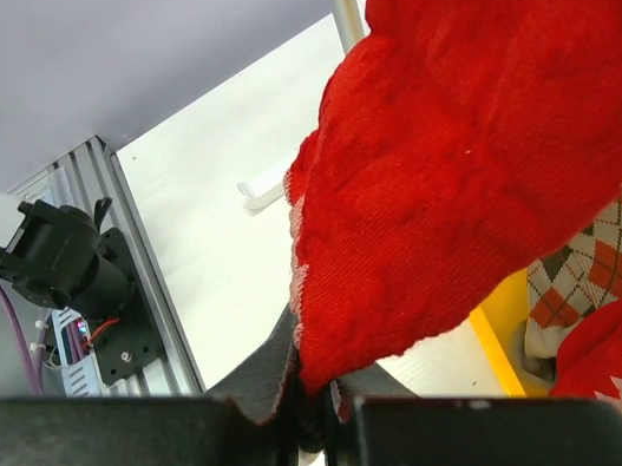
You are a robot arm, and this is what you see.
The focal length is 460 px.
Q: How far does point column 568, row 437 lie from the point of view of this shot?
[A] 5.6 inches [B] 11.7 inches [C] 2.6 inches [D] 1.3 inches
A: D
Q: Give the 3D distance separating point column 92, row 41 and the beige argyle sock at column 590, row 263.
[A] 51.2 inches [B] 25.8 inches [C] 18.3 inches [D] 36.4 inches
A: B
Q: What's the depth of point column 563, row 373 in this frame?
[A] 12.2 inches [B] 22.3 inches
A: A
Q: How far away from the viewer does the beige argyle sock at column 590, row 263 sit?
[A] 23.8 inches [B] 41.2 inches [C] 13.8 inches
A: C
